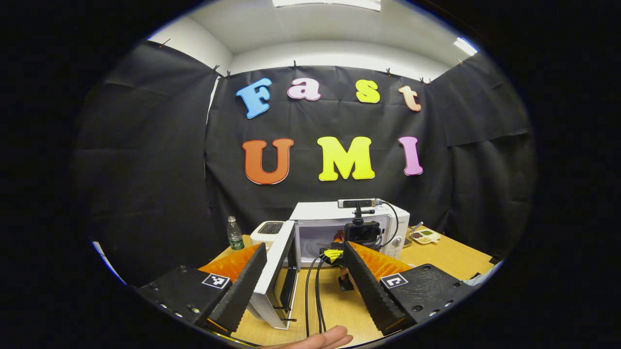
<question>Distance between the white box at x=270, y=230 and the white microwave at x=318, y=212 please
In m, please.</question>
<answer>approximately 0.196 m</answer>
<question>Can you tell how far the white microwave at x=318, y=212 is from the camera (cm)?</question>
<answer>approximately 52.8 cm</answer>
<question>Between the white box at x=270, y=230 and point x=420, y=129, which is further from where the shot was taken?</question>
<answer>point x=420, y=129</answer>
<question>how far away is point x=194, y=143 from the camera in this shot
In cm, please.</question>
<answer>approximately 69.1 cm</answer>
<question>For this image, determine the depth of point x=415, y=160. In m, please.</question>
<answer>approximately 0.828 m</answer>
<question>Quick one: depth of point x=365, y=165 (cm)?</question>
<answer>approximately 86.2 cm</answer>
